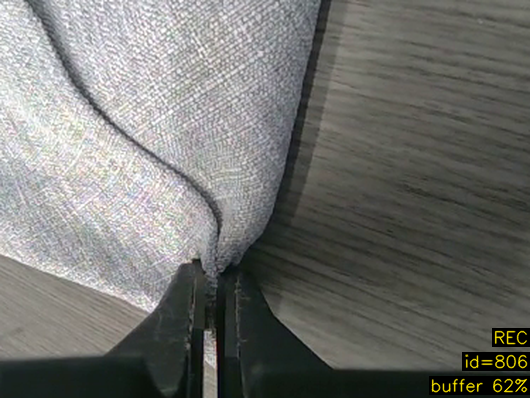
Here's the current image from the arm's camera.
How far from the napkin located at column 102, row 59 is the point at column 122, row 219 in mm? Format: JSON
{"value_mm": 43}
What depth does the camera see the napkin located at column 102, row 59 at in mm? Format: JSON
{"value_mm": 142}
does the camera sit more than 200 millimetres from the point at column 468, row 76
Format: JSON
{"value": false}
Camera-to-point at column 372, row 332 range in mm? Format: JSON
{"value_mm": 139}
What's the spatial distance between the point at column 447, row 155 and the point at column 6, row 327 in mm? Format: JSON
{"value_mm": 203}
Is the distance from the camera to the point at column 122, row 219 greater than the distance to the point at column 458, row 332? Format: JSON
{"value": true}
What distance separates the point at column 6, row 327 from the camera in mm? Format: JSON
{"value_mm": 235}
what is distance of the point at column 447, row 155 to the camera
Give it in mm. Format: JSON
{"value_mm": 116}
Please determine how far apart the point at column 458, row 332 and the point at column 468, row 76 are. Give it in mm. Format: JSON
{"value_mm": 57}
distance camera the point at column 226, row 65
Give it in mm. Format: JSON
{"value_mm": 125}
